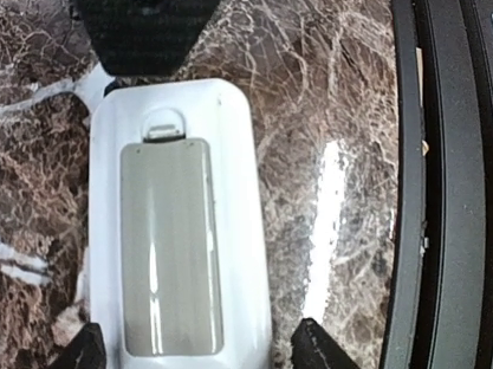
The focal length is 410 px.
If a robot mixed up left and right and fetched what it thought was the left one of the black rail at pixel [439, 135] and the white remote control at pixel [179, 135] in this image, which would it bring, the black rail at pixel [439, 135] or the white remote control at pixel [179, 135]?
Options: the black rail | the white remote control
the black rail

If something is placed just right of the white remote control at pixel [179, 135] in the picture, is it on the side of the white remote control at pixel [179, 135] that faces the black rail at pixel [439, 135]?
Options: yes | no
yes

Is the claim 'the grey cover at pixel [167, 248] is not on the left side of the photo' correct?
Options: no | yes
no

